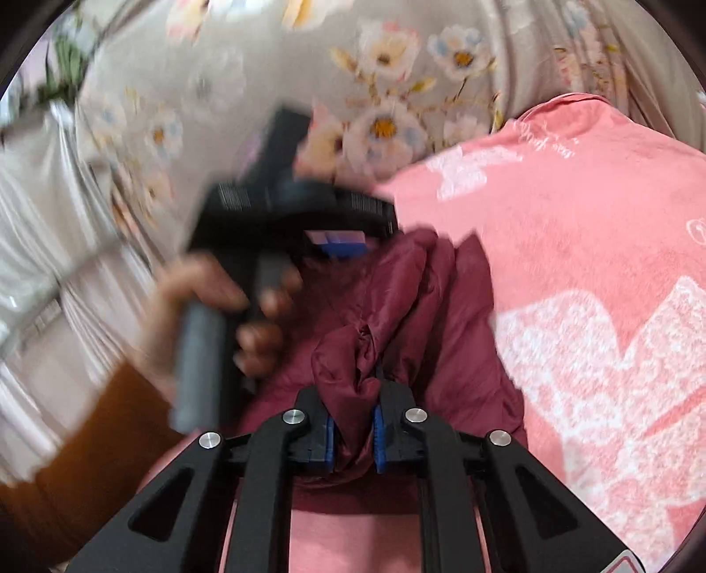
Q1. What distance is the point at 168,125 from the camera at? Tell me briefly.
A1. I'd say 53.7 cm.

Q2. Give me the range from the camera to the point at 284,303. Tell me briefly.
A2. Roughly 15.8 cm.

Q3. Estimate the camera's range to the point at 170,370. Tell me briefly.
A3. 12.7 cm, roughly.

